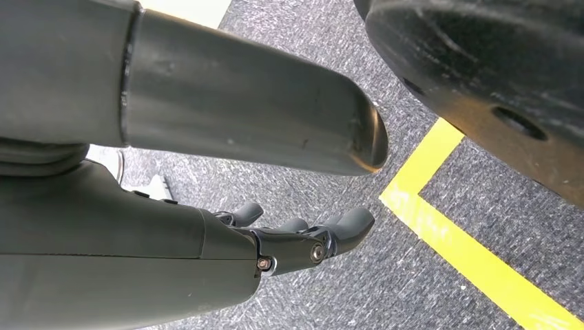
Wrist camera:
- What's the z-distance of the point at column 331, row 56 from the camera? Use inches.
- 38.6 in
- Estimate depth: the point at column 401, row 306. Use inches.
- 26.7 in
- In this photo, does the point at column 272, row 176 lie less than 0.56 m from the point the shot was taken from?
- no
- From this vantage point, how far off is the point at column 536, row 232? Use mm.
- 544 mm
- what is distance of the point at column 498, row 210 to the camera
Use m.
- 0.589 m
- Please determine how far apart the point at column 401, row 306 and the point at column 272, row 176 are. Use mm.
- 554 mm
